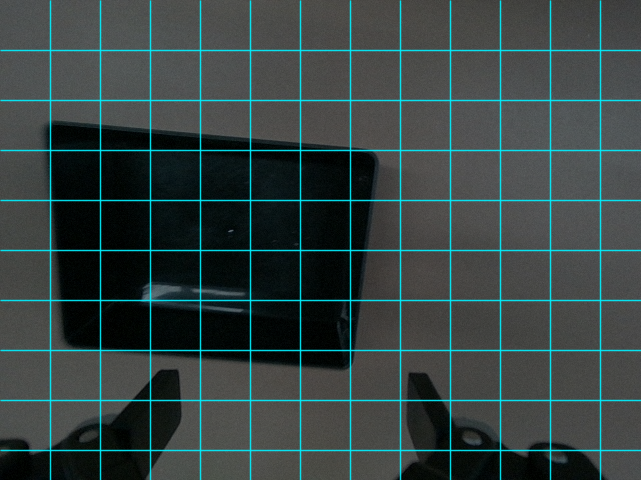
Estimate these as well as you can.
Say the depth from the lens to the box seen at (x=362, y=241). 42.9 centimetres.
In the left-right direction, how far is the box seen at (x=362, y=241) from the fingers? Right by 5.6 centimetres.
